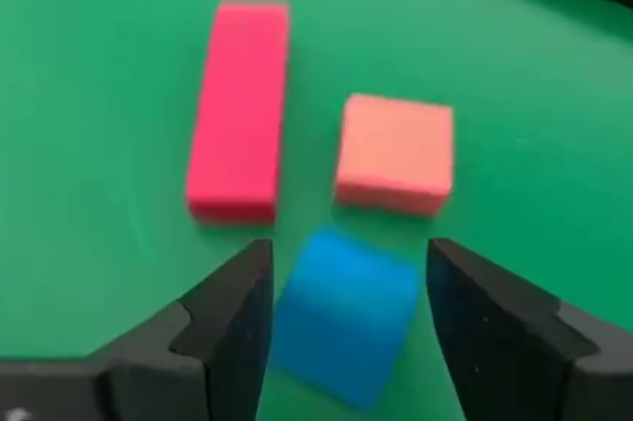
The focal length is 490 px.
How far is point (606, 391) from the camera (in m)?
0.051
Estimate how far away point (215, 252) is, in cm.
14.4
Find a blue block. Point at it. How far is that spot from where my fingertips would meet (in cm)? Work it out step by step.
Where the fingertips would meet: pixel (346, 258), depth: about 10.9 cm
Blue block: pixel (339, 311), depth: about 11.5 cm
Ahead = object depth - fingertip depth = 11.5 - 10.9 = 0.6 cm
Right of the fingertips: about -0.1 cm
Down from the fingertips: about 1.3 cm
Straight-line distance = sqrt(ahead^2 + right^2 + down^2) = sqrt(0.6^2 + (-0.1)^2 + 1.3^2) = 1.4 cm
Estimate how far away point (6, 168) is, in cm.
15.6
